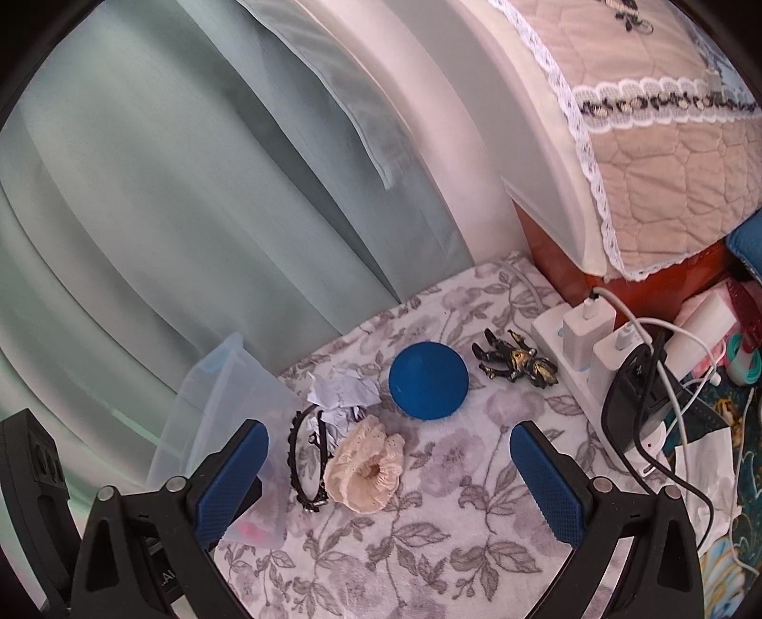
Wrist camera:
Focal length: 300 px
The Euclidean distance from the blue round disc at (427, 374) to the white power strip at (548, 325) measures 136 mm.
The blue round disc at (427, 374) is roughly 78 mm across.
